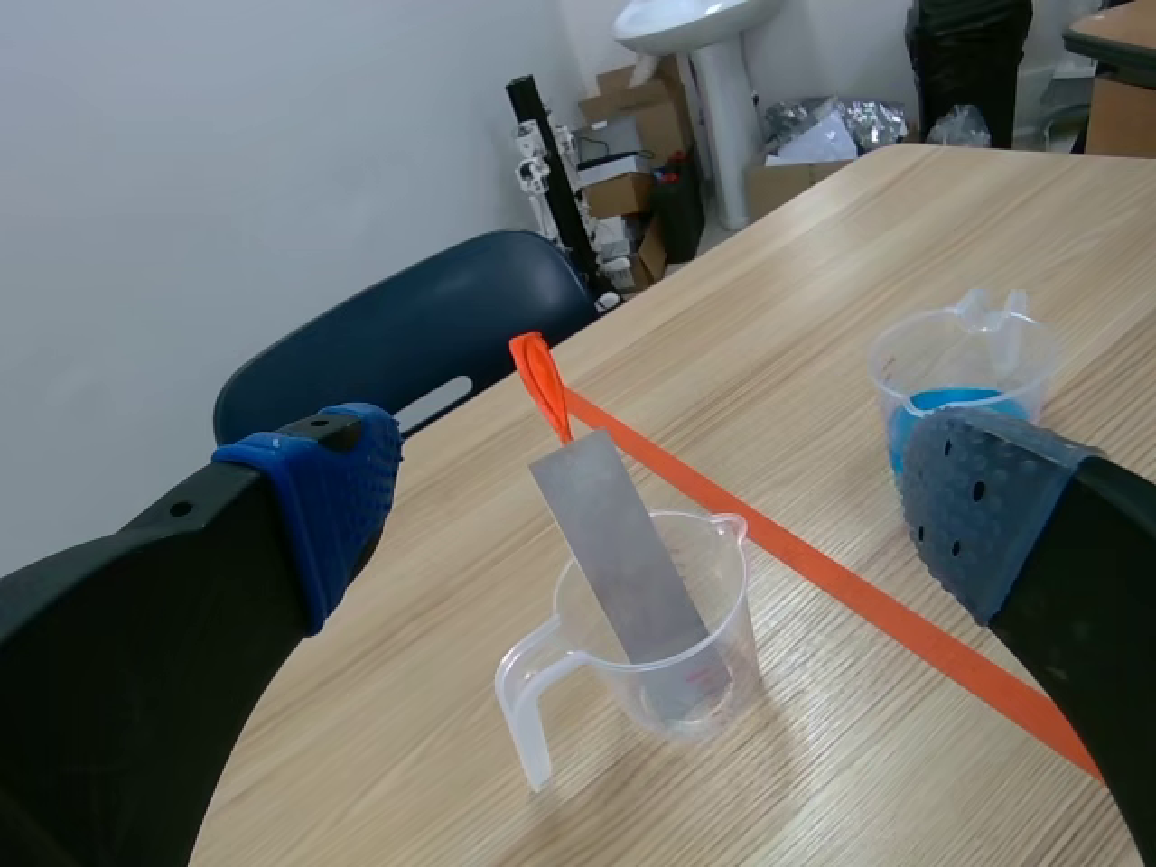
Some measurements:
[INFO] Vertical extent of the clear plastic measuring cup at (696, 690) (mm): 88
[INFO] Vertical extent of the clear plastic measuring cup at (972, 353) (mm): 83
